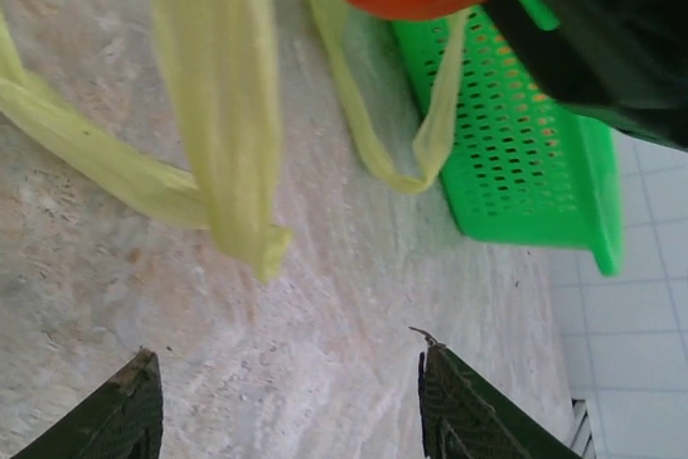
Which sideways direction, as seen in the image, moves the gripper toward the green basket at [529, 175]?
right

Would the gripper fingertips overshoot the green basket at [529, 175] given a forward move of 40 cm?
yes

